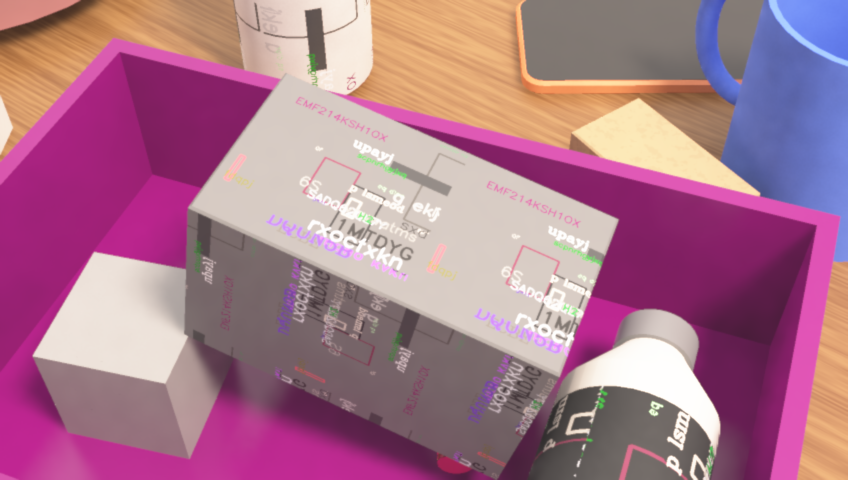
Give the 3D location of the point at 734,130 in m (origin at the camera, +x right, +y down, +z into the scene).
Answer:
(0.136, -0.048, 0.478)

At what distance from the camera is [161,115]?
1.559ft

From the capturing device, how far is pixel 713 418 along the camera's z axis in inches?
14.34

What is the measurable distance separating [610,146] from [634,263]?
0.208 feet

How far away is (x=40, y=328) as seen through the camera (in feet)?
1.472

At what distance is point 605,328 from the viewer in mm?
447

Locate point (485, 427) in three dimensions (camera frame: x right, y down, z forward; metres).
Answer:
(0.020, 0.060, 0.351)

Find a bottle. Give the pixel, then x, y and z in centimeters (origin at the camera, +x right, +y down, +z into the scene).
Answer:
[633, 410], at (6.7, 5.5, 34.8)

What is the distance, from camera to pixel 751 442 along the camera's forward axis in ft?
1.338

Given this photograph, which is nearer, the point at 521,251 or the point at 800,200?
the point at 521,251

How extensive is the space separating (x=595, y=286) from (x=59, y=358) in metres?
0.213

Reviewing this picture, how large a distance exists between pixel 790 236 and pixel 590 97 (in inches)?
6.91

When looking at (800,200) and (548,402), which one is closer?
(548,402)

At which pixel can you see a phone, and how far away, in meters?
(626, 45), 0.563 meters

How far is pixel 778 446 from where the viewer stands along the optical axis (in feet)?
1.072

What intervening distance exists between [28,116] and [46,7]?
70 millimetres

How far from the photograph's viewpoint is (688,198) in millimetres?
400

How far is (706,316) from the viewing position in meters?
0.441

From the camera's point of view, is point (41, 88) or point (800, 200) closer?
point (800, 200)
